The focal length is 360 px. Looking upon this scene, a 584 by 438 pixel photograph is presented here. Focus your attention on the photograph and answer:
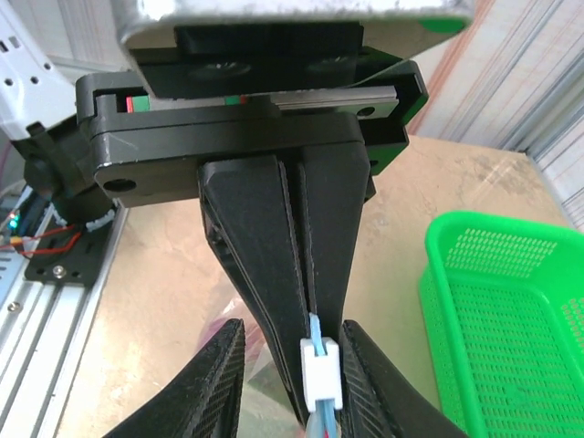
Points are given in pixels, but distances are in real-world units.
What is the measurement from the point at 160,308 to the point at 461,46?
0.63 metres

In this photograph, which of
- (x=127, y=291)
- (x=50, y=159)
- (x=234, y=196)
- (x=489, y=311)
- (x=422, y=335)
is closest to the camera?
(x=234, y=196)

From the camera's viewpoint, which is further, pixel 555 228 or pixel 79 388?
pixel 555 228

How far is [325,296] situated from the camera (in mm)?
95

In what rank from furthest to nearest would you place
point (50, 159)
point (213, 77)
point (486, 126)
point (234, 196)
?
point (486, 126) → point (50, 159) → point (234, 196) → point (213, 77)

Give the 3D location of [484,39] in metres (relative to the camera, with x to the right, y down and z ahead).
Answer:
(0.329, -0.299, 0.601)

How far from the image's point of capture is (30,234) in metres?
0.41

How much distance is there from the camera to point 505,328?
0.46m

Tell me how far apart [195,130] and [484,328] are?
48.7cm

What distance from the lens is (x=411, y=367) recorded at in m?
0.41

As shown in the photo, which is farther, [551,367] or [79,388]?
[551,367]

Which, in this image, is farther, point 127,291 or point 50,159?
point 127,291

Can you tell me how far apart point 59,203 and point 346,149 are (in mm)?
386

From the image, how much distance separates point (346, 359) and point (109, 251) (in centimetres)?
41.0

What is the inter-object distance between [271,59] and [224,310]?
378mm

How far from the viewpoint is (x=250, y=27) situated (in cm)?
5.1

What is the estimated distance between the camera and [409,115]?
129mm

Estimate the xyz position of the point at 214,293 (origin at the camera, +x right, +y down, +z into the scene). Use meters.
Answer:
(-0.087, 0.089, 0.418)

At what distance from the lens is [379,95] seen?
11.5 cm

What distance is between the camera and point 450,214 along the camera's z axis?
0.43 meters

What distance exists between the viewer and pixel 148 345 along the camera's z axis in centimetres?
37.0

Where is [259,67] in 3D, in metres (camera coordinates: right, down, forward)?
(-0.005, -0.027, 0.064)

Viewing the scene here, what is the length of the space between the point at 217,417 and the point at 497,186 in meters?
0.70
